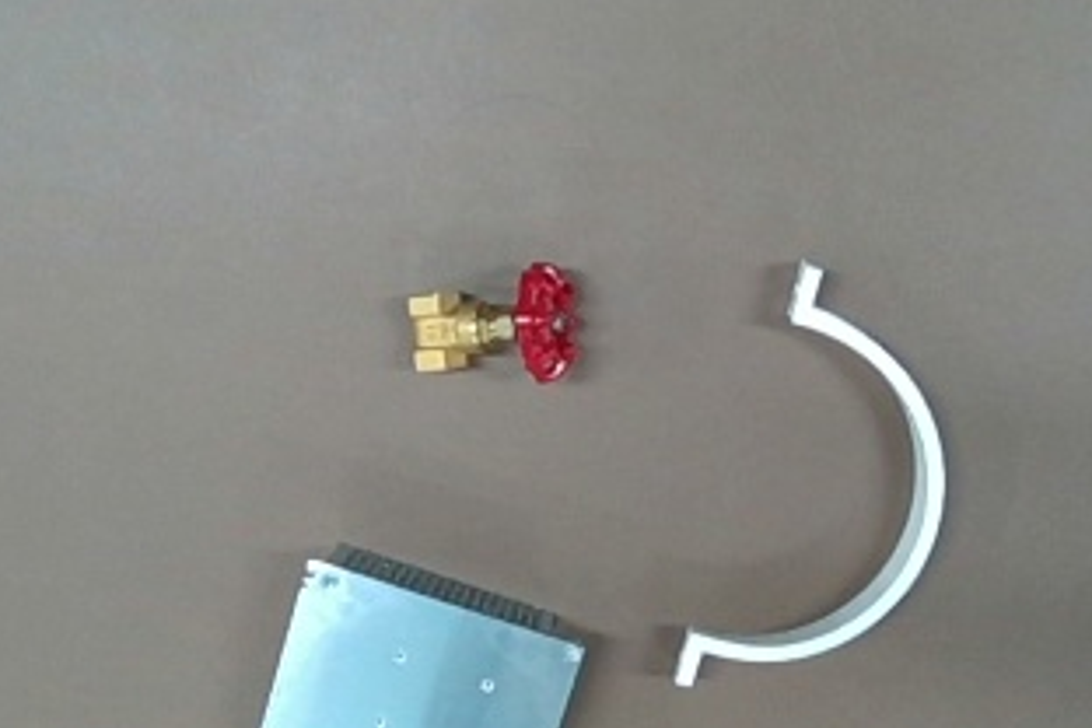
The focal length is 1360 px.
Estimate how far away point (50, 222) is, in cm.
62.6
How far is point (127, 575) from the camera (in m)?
0.654
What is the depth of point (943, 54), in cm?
58.6
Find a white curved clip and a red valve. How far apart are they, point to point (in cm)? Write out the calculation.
White curved clip: pixel (838, 628), depth ≈ 61.5 cm
Red valve: pixel (544, 316), depth ≈ 57.5 cm
Gap across the image ≈ 19.1 cm
Depth gap = 61.5 - 57.5 = 4.0 cm
Distance = √(gap across the image² + depth gap²) = √(19.1² + 4.0²) = 19.5 cm
